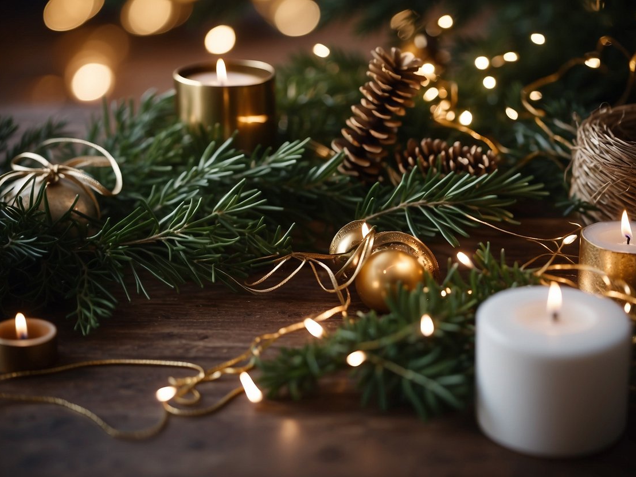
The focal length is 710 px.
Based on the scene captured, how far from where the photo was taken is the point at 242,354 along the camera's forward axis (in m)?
0.57

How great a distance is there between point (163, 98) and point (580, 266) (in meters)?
0.58

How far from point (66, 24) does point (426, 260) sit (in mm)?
1664

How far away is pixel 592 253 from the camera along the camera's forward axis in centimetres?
59

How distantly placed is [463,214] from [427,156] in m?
0.13

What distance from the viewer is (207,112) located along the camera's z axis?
80 cm

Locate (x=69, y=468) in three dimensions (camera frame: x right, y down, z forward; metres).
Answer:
(-0.16, 0.15, 0.45)

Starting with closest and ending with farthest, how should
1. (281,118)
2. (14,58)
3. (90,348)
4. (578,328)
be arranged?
1. (578,328)
2. (90,348)
3. (281,118)
4. (14,58)

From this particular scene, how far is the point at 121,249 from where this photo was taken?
622 millimetres

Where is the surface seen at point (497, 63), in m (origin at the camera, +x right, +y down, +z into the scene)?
(0.26, -0.25, 1.04)

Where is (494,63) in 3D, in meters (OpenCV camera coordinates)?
(0.26, -0.25, 1.04)

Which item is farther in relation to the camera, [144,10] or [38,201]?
[144,10]

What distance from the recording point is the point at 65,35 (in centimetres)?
197

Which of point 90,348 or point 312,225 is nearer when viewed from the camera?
point 90,348

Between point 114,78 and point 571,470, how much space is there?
4.80ft

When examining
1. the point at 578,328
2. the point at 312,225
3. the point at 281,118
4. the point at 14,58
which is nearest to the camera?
the point at 578,328

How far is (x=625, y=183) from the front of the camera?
661 mm

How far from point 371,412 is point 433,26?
0.74 meters

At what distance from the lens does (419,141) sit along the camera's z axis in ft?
2.86

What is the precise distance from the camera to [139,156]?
82 centimetres

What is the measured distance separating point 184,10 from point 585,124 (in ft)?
5.01

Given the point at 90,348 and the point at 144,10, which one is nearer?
the point at 90,348

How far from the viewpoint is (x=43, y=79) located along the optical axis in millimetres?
1626
